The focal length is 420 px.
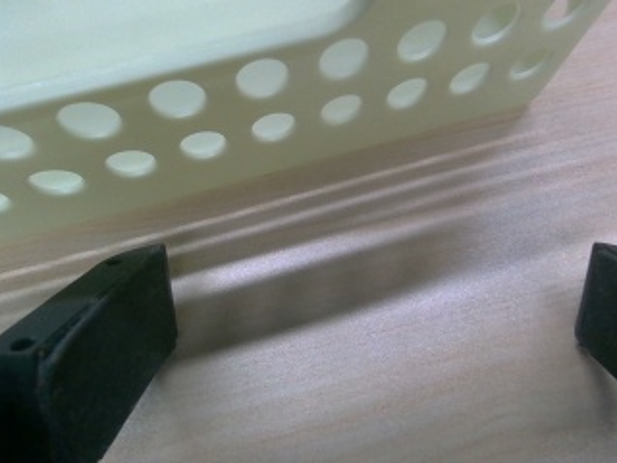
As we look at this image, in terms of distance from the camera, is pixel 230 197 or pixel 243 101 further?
pixel 230 197

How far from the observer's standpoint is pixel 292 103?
0.272 ft

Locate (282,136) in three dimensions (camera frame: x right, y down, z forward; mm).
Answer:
(-6, -21, 93)

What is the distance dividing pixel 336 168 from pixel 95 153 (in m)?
0.06

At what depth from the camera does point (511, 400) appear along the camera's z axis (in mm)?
89

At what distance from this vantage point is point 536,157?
11.0 cm

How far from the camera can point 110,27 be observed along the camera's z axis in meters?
0.13

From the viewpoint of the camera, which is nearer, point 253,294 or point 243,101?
point 243,101

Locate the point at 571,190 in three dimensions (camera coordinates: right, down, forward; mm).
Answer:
(70, -11, 106)

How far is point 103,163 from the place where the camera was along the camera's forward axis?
8.4cm

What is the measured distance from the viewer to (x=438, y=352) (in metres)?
0.09

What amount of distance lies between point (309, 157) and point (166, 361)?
0.193 ft

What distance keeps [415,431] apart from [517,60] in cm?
8.4

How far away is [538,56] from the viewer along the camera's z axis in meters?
0.09

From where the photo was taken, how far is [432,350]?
9.4 centimetres

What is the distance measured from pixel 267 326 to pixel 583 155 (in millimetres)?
96
